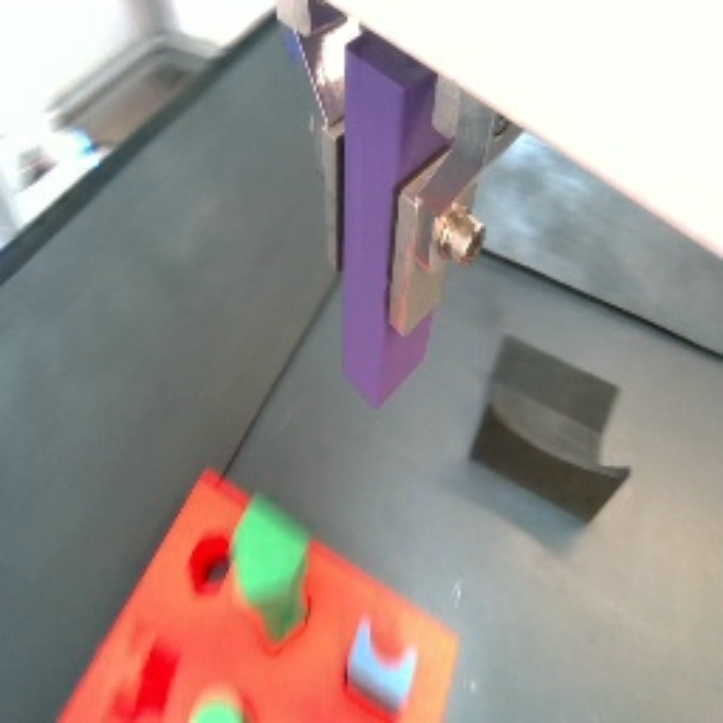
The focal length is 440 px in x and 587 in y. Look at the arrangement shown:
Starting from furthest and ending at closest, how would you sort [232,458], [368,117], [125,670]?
[232,458] → [125,670] → [368,117]

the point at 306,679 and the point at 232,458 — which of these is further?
the point at 232,458

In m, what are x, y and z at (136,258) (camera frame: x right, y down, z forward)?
(-0.189, -0.070, 0.384)

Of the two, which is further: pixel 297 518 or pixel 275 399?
pixel 275 399

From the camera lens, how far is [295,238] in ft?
1.668

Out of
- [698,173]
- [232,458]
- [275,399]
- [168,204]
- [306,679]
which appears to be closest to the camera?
[698,173]

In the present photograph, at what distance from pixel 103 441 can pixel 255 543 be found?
184 mm

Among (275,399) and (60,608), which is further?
(275,399)

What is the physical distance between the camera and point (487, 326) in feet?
1.727

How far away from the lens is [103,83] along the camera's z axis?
2.559 ft

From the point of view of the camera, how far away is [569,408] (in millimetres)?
459

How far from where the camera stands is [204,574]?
1.215 ft

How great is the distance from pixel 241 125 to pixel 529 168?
349 millimetres

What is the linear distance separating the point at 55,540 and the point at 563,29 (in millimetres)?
391

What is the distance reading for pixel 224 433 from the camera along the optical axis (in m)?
0.431

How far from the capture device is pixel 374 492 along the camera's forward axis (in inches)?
16.79

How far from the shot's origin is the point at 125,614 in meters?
0.324

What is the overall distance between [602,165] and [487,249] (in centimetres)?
54.2

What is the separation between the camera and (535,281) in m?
0.563

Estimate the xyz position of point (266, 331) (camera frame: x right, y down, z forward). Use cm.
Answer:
(-9.2, -2.6, 47.3)

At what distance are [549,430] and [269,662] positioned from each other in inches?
12.41

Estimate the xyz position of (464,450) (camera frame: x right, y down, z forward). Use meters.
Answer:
(0.113, 0.065, 0.449)

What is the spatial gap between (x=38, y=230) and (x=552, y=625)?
47.7 centimetres
